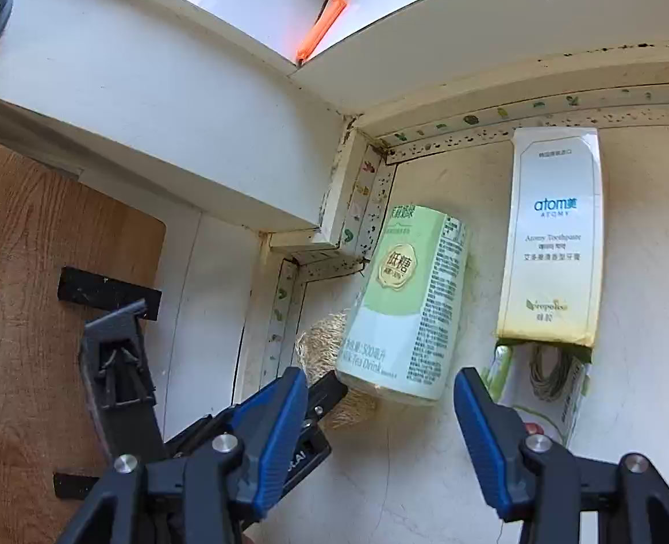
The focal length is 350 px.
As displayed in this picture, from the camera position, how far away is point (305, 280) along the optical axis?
13.48 inches

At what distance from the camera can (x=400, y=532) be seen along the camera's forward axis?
19.6 centimetres

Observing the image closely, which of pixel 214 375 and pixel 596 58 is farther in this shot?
pixel 214 375

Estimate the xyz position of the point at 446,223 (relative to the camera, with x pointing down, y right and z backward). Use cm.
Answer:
(-2.7, 6.1, -18.5)

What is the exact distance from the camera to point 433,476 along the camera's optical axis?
195mm

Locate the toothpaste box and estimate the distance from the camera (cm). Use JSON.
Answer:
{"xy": [554, 238], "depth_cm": 14.0}

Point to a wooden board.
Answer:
(5, 336)

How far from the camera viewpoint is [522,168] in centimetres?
16.2

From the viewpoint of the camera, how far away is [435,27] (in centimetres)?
16.9

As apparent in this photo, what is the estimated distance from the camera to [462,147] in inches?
9.62

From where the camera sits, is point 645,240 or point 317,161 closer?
point 645,240

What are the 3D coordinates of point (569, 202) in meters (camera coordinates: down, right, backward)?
(-0.034, 0.110, -0.137)

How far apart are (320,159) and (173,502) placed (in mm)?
260

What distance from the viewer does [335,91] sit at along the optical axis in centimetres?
25.7

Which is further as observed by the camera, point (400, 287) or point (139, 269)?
point (139, 269)

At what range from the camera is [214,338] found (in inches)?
12.35

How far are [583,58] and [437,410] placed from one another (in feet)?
0.799

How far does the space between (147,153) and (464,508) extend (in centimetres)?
29.5

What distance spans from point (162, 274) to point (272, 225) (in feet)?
0.352
